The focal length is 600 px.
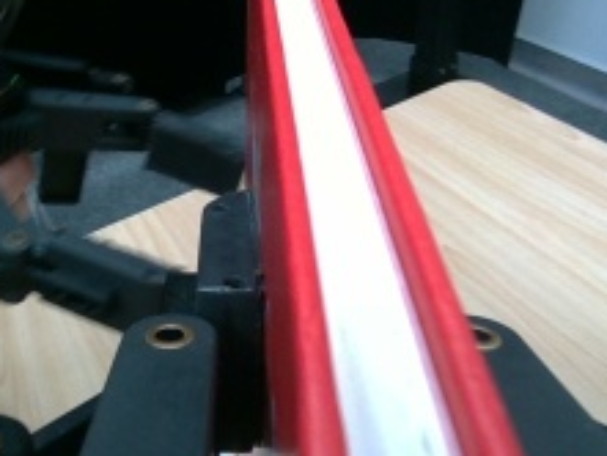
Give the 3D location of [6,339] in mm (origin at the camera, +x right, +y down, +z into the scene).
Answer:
(-190, 72, 365)

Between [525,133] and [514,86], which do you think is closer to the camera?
[525,133]

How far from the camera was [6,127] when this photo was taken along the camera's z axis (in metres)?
0.195

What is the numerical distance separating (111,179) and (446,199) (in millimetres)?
1207

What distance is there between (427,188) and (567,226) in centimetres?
9.6

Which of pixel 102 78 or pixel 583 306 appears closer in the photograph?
pixel 102 78

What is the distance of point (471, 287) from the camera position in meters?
0.385

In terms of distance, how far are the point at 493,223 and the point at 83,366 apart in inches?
11.26

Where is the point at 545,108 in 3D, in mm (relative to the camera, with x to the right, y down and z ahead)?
(623, -313, 1614)

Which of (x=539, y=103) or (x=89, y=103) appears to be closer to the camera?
(x=89, y=103)

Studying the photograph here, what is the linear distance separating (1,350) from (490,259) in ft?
1.044

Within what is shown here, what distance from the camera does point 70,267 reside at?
14.9 cm

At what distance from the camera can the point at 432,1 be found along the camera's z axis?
57.78 inches

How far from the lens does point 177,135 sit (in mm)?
223

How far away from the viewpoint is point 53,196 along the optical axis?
231 mm

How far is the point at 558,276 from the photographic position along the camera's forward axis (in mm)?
390

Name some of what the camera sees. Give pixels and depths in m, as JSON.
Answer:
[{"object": "book", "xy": [317, 215], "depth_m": 0.065}]

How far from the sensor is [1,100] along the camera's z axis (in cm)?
19.1
